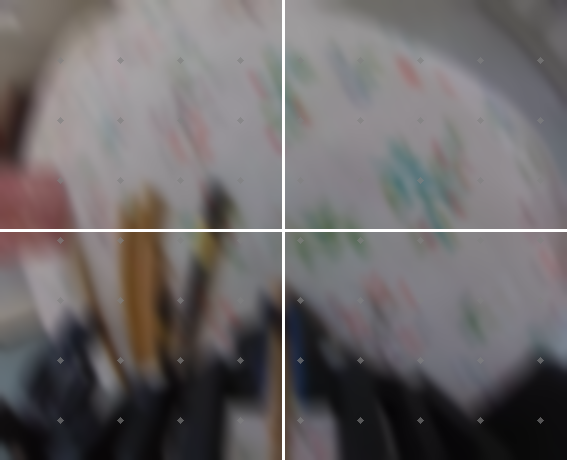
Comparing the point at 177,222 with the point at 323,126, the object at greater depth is the point at 177,222.
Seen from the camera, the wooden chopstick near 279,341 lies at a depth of 12.1cm.
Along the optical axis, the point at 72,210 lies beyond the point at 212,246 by 5.6cm.
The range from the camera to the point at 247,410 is 14.0cm.
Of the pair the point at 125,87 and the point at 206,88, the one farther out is the point at 125,87.
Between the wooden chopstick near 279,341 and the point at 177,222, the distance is 9.0cm.
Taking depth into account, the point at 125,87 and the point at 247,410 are 26.9cm apart.
